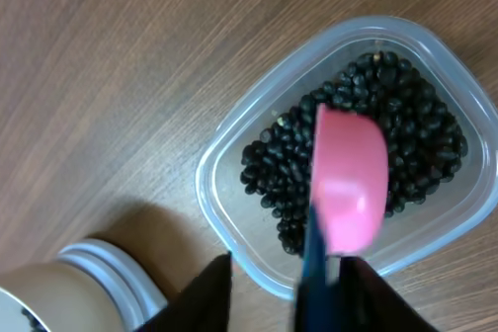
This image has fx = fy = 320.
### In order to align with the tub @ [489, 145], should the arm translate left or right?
right

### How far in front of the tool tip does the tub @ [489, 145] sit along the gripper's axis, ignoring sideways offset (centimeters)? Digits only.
5.6

